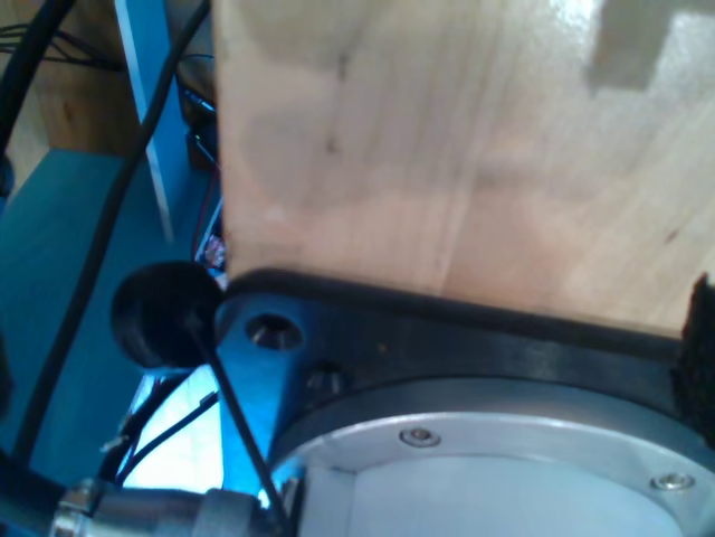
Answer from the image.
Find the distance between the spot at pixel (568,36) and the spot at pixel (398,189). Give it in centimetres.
About 3.4 centimeters.

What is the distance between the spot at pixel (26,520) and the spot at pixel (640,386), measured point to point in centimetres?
About 12.5 centimeters.

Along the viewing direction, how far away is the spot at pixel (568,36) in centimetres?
About 8.9 centimeters.

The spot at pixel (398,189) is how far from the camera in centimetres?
About 10.9 centimeters.

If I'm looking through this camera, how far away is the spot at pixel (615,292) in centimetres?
About 11.9 centimeters.

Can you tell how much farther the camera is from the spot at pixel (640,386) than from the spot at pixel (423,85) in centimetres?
About 3.4 centimeters.

